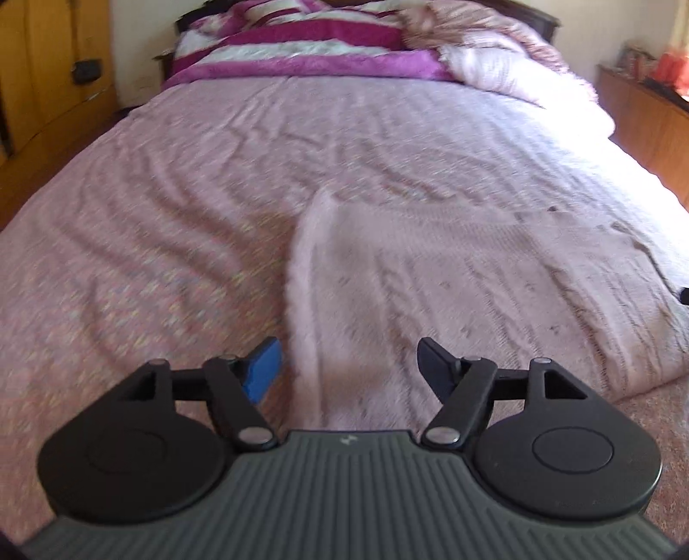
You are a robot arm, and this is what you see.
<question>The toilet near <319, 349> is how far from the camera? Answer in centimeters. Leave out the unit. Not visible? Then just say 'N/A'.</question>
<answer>N/A</answer>
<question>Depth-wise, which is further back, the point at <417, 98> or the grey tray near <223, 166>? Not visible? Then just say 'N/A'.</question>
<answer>N/A</answer>
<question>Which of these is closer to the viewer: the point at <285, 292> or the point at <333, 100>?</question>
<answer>point at <285, 292></answer>
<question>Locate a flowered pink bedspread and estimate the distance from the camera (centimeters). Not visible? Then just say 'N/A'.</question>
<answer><151, 241>, 27.5cm</answer>
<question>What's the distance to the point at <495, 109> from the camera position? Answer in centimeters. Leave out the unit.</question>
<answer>78.6</answer>
